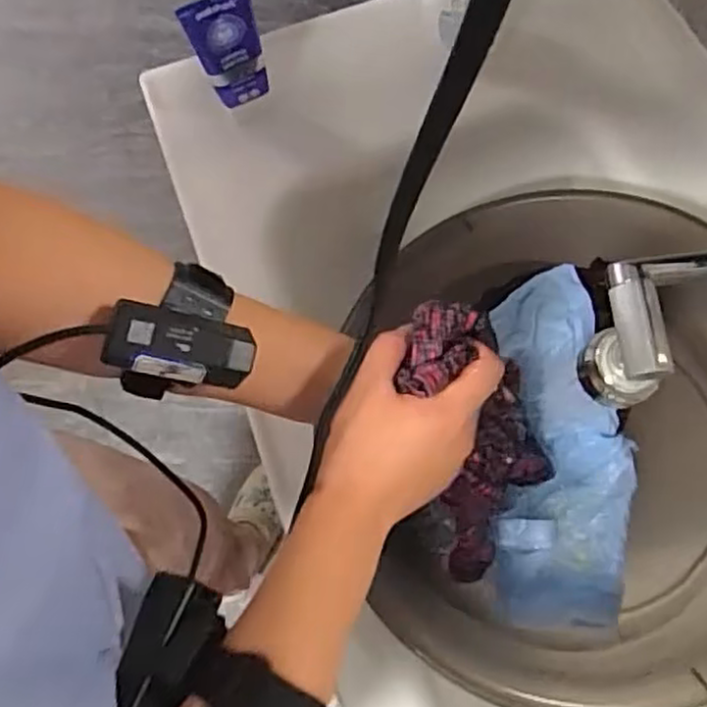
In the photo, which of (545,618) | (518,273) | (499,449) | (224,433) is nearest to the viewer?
(499,449)

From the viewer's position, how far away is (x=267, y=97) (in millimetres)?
659

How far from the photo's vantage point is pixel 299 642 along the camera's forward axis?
343 mm

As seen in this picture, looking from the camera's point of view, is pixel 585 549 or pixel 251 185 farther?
pixel 251 185

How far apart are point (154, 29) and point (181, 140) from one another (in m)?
0.246

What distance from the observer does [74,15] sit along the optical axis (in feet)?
2.547

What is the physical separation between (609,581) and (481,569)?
0.100m

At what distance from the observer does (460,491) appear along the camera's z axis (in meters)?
0.490

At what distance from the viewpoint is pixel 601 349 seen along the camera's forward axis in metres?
0.435

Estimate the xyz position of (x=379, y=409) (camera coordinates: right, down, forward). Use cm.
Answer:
(1.5, 2.9, 38.1)

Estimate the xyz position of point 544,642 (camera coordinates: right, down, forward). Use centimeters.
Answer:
(14.3, 21.2, 53.4)

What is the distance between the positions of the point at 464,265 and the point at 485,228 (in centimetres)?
4.1

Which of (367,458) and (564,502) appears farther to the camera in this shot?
(564,502)

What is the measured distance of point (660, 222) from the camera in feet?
1.788

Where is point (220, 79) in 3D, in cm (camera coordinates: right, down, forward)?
(-11.5, -23.8, 59.6)

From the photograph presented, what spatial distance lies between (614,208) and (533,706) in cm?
36.7

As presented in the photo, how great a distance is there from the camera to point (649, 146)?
0.647 meters

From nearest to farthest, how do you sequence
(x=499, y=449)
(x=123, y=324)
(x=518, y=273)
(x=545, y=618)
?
(x=123, y=324), (x=499, y=449), (x=545, y=618), (x=518, y=273)

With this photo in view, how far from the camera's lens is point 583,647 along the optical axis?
20.76 inches

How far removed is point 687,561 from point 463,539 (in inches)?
7.31

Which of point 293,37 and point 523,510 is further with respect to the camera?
point 293,37

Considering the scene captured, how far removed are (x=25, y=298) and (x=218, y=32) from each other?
313mm

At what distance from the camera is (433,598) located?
55.2 cm
